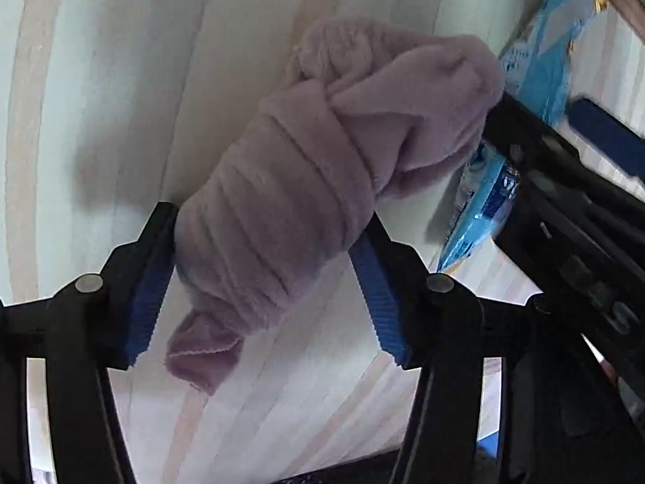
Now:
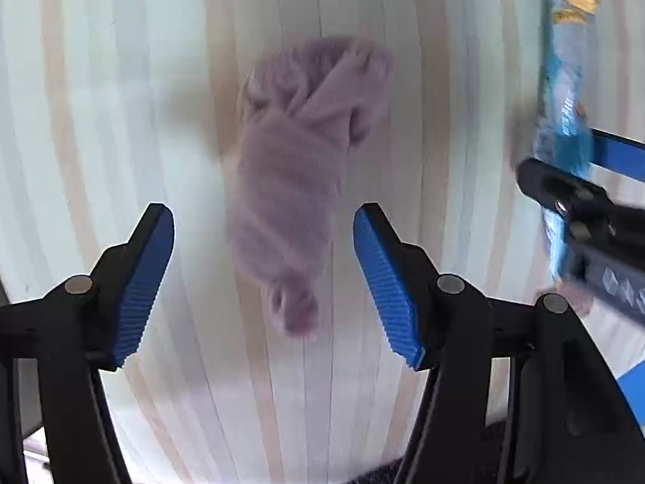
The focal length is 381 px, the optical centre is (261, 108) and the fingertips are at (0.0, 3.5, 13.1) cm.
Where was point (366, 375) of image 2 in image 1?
[313, 398]
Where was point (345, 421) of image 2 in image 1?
[265, 440]
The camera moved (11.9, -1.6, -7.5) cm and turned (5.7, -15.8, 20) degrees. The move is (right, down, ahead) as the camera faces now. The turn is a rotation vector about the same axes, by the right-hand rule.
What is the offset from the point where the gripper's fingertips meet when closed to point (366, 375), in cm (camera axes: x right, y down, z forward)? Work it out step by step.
Same point in image 1: (313, 398)
Lens distortion: too large to triangulate
Estimated depth ≈ 21.7 cm
Right of the camera ≈ 7.5 cm
Down from the camera ≈ 19.2 cm
From the fingertips = (right, down, depth) - fingertips = (7.5, 19.2, 21.7) - (0.0, 3.5, 13.1) = (7.5, 15.7, 8.6) cm
If I closed now, would that point be between the fingertips? no
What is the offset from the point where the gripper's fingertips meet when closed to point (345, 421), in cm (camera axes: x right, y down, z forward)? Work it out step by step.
Same point in image 1: (265, 440)
Lens distortion: too large to triangulate
Estimated depth ≈ 22.8 cm
Right of the camera ≈ 6.8 cm
Down from the camera ≈ 25.7 cm
From the fingertips = (right, down, depth) - fingertips = (6.8, 25.7, 22.8) - (0.0, 3.5, 13.1) = (6.8, 22.2, 9.7) cm
If I closed now, would that point be between the fingertips? no
